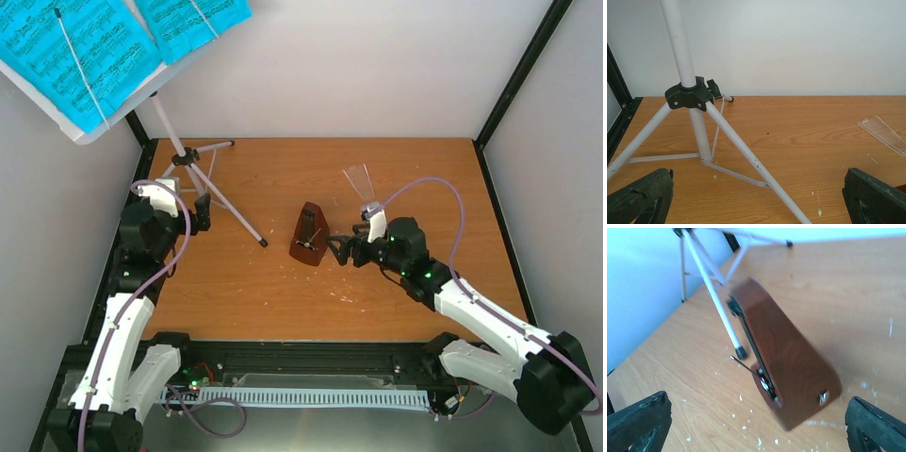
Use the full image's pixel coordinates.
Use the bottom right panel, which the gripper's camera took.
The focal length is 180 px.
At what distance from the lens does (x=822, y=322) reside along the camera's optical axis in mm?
351

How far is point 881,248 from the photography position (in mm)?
409

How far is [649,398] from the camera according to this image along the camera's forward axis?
3.26 inches

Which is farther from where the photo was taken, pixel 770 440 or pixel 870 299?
pixel 870 299

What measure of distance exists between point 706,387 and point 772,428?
16.6 cm

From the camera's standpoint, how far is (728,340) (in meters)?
0.432

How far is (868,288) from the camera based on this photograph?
0.355m

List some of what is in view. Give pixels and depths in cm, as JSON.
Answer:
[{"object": "metronome", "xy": [788, 368], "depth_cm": 19.1}, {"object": "black cap", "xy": [740, 352], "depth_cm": 36.5}]

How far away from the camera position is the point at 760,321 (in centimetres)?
15.8

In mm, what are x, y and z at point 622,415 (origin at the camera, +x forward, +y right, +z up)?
(68, -50, -29)

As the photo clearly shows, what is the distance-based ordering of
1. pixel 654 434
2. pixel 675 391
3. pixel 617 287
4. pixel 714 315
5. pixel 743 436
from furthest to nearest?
pixel 617 287 → pixel 714 315 → pixel 675 391 → pixel 743 436 → pixel 654 434

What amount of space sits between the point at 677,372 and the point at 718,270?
283 mm

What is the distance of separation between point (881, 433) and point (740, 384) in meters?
0.285

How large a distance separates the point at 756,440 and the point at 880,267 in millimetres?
410

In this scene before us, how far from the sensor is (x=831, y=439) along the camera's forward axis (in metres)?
0.231

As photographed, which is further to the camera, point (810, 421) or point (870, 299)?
point (870, 299)

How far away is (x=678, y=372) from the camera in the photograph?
43.6 centimetres

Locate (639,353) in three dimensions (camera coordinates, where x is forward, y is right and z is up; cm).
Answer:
(57.1, -36.8, -4.5)
